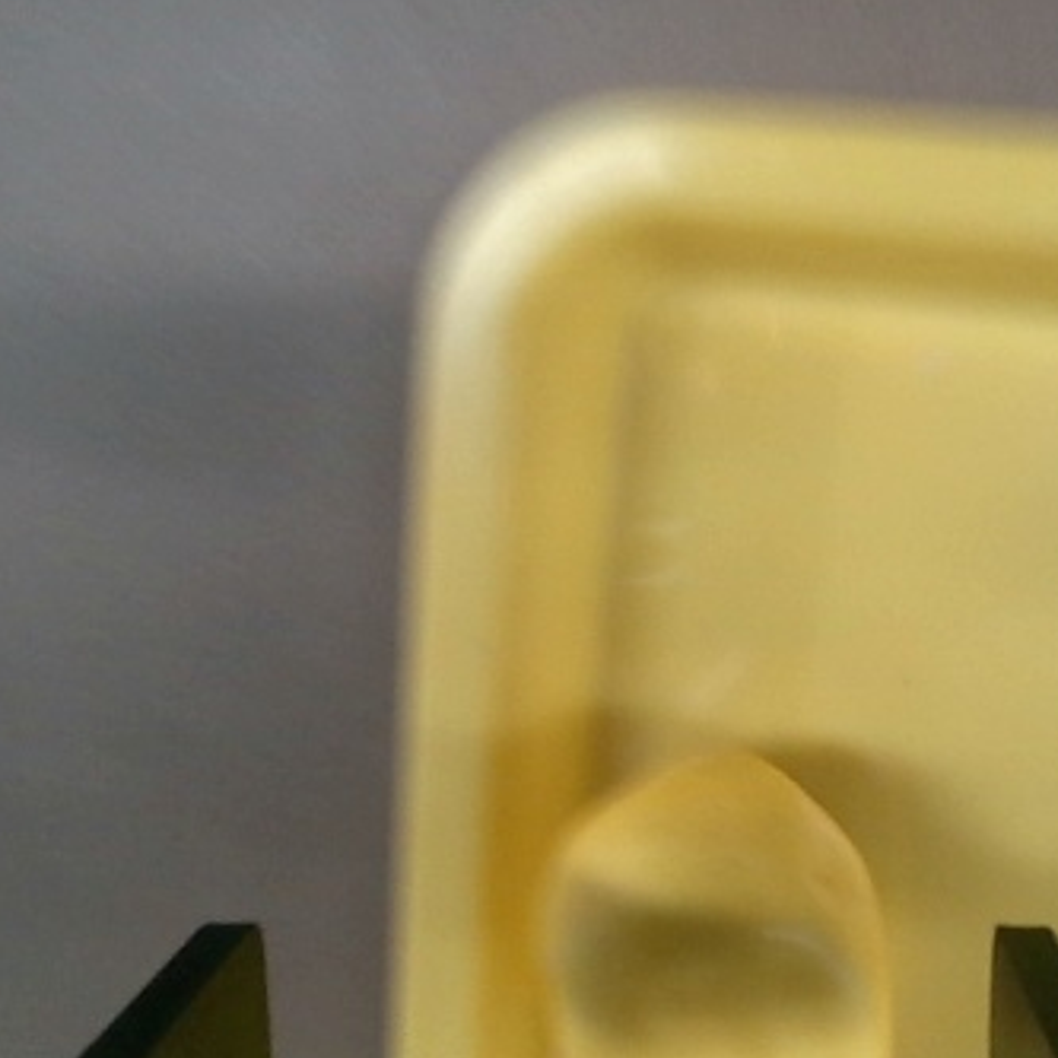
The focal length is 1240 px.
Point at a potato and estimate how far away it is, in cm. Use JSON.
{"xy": [713, 1008], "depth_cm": 20.1}
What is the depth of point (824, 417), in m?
0.222
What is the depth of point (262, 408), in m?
0.246
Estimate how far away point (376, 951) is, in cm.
26.3
